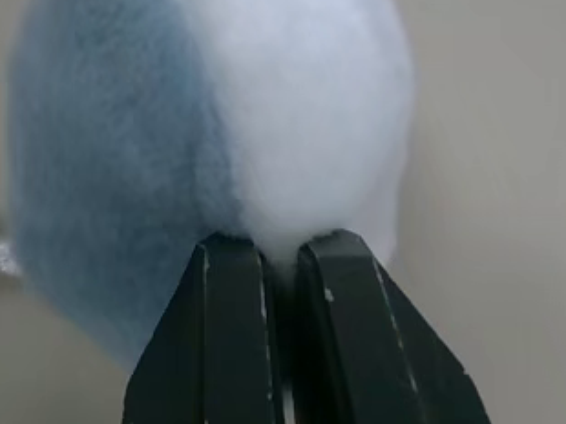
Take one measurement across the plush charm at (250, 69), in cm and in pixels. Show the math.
Physical size ~ 5.7 cm
Opposite edges: (17, 39), (413, 90)
Size in the image = sqrt((413 - 17)**2 + (90 - 39)**2) = 399 px
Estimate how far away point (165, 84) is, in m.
0.089
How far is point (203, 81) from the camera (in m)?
0.086
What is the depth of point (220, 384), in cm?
6.5
